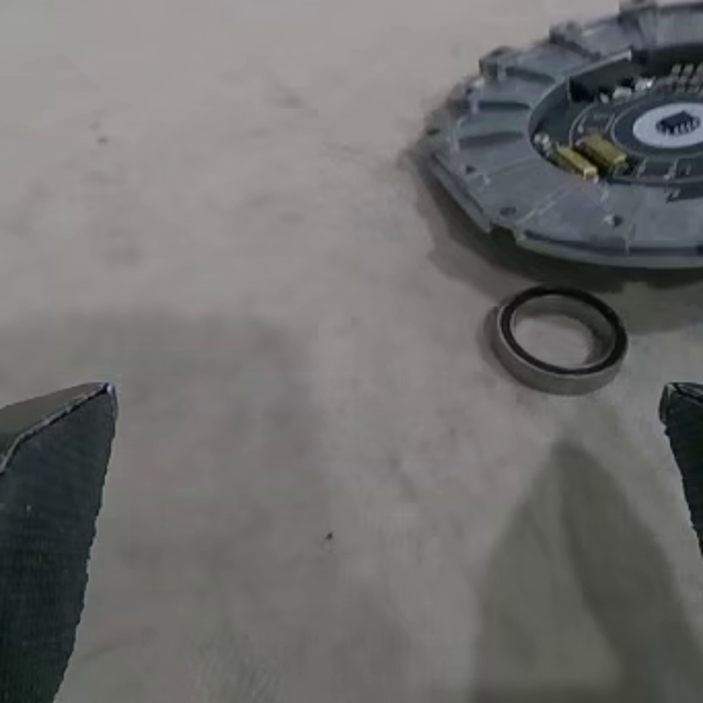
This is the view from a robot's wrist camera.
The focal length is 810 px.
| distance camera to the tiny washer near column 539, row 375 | 12.3 centimeters |
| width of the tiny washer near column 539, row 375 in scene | 2.1 centimeters |
